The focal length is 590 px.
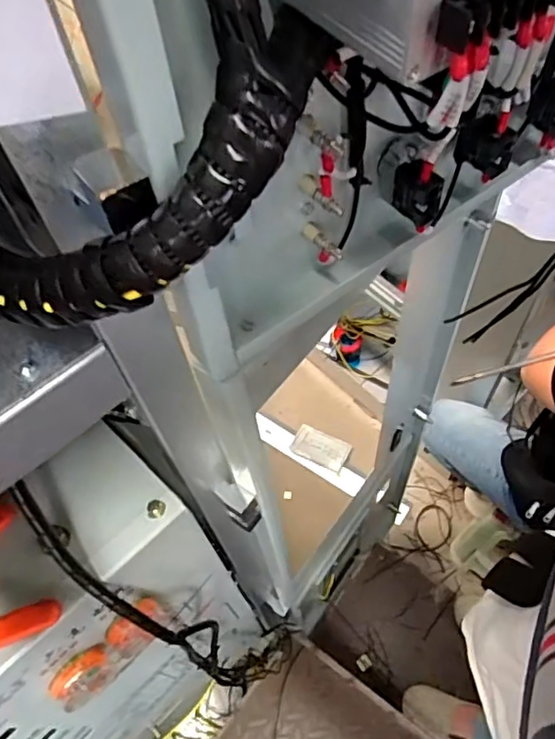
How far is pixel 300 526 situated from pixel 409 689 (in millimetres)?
762

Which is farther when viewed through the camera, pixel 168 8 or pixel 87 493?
pixel 87 493

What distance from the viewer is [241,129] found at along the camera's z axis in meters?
0.213

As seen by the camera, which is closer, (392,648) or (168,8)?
(168,8)

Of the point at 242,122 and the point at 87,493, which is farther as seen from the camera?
the point at 87,493

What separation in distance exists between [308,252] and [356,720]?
83.8 centimetres

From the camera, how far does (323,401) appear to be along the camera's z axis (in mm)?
2049

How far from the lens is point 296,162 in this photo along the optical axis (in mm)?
310

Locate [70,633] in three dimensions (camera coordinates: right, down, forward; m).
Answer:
(-0.143, 0.188, 0.449)

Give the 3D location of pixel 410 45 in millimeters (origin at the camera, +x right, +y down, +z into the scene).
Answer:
(44, -104, 187)

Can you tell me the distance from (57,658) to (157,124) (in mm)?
404

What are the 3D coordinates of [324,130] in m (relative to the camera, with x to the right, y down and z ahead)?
(0.025, -0.118, 0.291)

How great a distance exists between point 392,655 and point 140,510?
37.04 inches

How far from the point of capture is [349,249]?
387 millimetres

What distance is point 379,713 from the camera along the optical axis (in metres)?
0.921

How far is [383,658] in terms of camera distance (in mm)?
1194

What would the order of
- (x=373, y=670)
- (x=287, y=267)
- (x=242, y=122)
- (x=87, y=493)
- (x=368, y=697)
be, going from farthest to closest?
(x=373, y=670)
(x=368, y=697)
(x=87, y=493)
(x=287, y=267)
(x=242, y=122)

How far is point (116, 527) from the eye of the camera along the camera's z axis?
0.458 m

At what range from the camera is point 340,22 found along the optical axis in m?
0.204

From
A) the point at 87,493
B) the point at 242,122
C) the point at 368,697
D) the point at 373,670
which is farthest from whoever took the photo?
the point at 373,670

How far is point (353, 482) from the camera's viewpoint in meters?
1.900

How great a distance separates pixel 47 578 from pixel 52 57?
1.179 feet

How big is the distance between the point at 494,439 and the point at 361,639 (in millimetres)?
523
